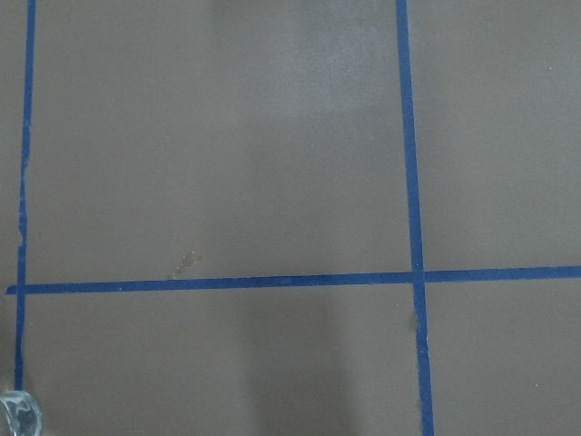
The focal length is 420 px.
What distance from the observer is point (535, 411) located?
0.35 m

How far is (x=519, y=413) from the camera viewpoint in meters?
0.36

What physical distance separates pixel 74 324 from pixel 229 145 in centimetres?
24.0

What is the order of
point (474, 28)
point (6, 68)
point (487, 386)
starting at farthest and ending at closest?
1. point (6, 68)
2. point (474, 28)
3. point (487, 386)

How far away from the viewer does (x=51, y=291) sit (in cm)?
43.3

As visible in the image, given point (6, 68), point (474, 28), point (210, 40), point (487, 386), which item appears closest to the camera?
point (487, 386)

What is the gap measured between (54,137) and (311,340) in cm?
34.2

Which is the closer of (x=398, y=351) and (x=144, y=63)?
(x=398, y=351)

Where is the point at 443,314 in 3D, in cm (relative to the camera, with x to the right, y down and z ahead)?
(13.5, 8.7, 37.3)

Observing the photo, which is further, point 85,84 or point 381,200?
point 85,84

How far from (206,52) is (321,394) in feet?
1.16

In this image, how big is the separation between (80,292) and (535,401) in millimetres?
436

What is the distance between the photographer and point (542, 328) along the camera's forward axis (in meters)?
0.36

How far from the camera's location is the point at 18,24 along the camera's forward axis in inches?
18.46

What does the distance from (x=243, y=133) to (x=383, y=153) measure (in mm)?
137

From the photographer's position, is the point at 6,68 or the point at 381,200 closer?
the point at 381,200

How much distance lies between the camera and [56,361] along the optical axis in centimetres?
42.5

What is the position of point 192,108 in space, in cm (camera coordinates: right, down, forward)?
(-10.1, -11.0, 42.8)

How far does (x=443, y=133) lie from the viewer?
0.39 m

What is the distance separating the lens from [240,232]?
1.339 ft

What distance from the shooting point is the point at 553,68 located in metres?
0.38

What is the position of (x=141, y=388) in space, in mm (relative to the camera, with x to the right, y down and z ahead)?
(-147, 167, 409)

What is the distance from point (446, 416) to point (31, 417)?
1.300 ft
